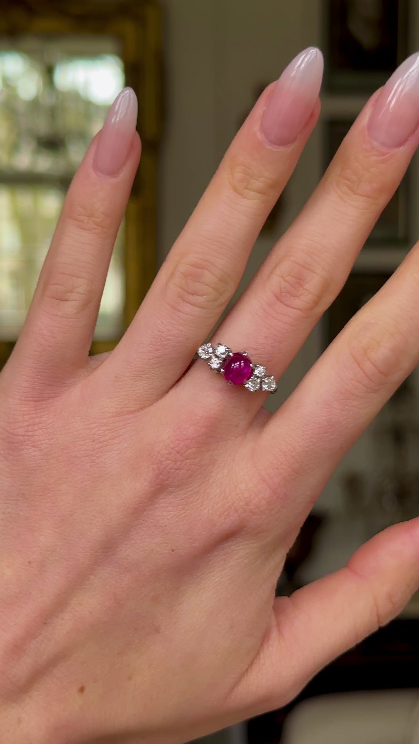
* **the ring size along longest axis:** 1.9 cm.
